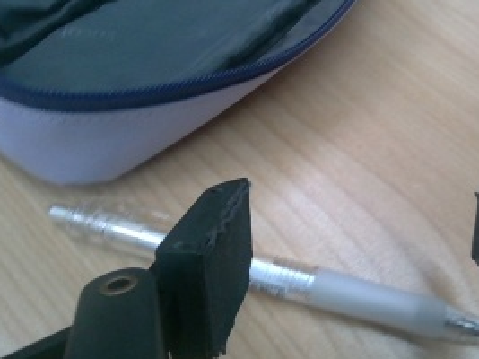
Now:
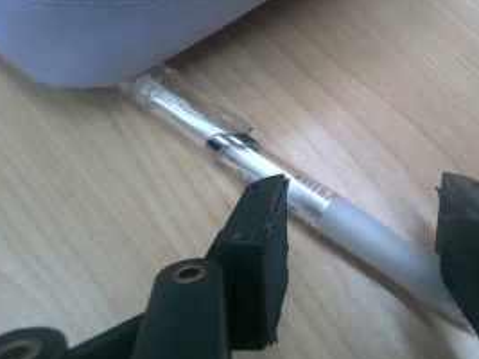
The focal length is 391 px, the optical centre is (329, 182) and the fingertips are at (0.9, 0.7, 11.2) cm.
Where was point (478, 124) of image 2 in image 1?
[445, 178]
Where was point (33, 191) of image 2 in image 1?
[31, 276]
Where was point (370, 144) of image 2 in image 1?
[348, 204]
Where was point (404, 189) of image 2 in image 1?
[382, 246]
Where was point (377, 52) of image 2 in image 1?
[349, 116]
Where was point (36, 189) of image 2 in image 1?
[34, 274]
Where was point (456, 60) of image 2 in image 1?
[421, 118]
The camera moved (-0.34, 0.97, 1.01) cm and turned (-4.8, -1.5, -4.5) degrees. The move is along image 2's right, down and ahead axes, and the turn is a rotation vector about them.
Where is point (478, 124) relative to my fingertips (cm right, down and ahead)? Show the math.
In image 1: (445, 178)
Lens distortion: small
Without the rotation = (445, 178) rotated by (4.8, 1.5, 4.5) degrees = (458, 155)
Parallax in y = 155 - 124 = 31 px
Pixels from centre = 155 - 182 = -27 px
Depth = (focal length * move down - pixels from centre * move ahead) / parallax = (391 * 0.97 - (-27) * 1.01) / 31 = (379.27 - (-27.27)) / 31 = 406.54 / 31 = 13.1 cm
Right of the camera = (x - centre x) * depth / focal length = (478 - 329) * 13.1 / 391 = 5.0 cm
Down from the camera = (y - centre y) * depth / focal length = (124 - 182) * 13.1 / 391 = -1.9 cm
From the fingertips = (right, down, depth) - fingertips = (5.0, -1.9, 13.1) - (0.9, 0.7, 11.2) = (4.1, -2.6, 1.9) cm
If I closed now, would that point be between the fingertips? no
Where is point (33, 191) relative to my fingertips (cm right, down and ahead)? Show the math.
In image 1: (31, 276)
Lens distortion: small
Without the rotation = (31, 276) rotated by (4.8, 1.5, 4.5) degrees = (46, 218)
Parallax in y = 218 - 191 = 27 px
Pixels from centre = 218 - 182 = 36 px
Depth = (focal length * move down - pixels from centre * move ahead) / parallax = (391 * 0.97 - 36 * 1.01) / 27 = (379.27 - 36.36) / 27 = 342.91 / 27 = 12.7 cm
Right of the camera = (x - centre x) * depth / focal length = (33 - 329) * 12.7 / 391 = -9.6 cm
Down from the camera = (y - centre y) * depth / focal length = (191 - 182) * 12.7 / 391 = 0.3 cm
From the fingertips = (right, down, depth) - fingertips = (-9.6, 0.3, 12.7) - (0.9, 0.7, 11.2) = (-10.5, -0.4, 1.5) cm
If I closed now, would that point be between the fingertips? no
